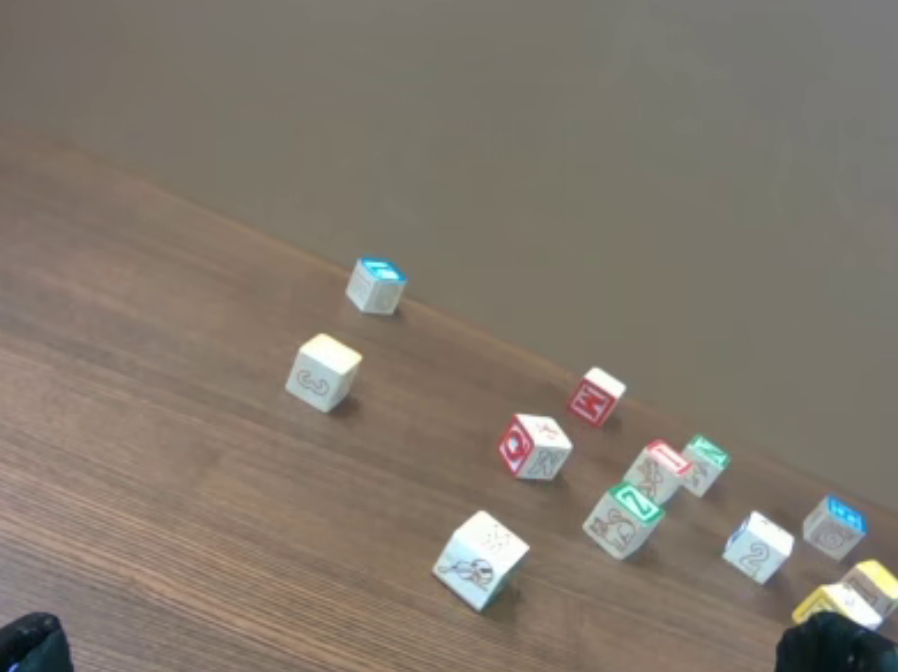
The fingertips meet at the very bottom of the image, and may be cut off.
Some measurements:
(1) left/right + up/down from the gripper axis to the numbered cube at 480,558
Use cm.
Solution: Right by 2 cm, then down by 15 cm.
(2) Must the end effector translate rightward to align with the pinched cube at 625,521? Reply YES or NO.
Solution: YES.
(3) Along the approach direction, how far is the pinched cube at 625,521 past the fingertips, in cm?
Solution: 28 cm.
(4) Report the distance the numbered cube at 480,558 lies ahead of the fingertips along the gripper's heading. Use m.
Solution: 0.20 m.
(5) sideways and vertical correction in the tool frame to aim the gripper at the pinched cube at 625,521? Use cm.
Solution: Right by 11 cm, then down by 19 cm.
